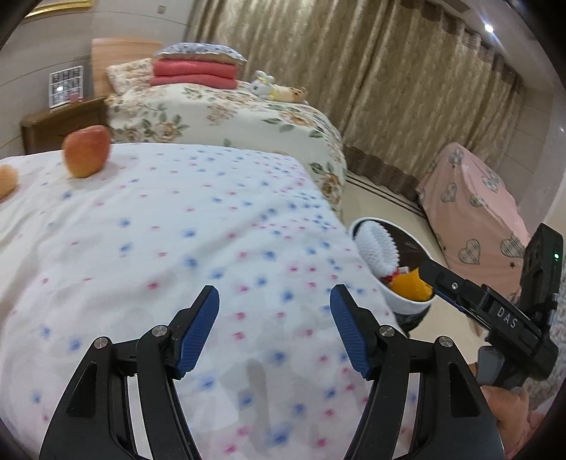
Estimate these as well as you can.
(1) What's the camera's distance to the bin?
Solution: 25.0 cm
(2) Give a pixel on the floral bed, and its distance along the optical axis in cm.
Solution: [230, 113], 88.3 cm
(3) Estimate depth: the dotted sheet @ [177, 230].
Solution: 22.2 cm
